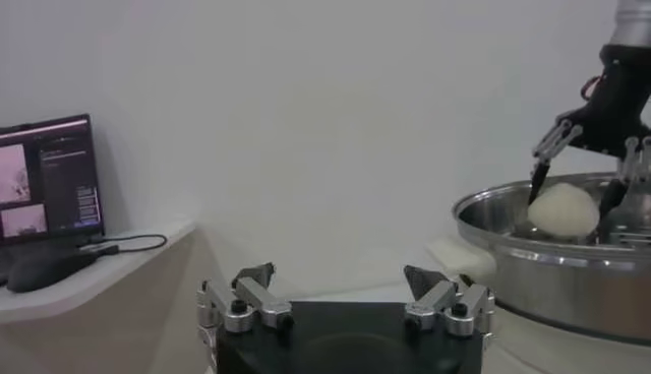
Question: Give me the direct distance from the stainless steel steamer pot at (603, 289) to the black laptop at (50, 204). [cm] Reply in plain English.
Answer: It's about 93.5 centimetres.

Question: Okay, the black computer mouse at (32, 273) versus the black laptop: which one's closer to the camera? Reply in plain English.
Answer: Closer: the black computer mouse

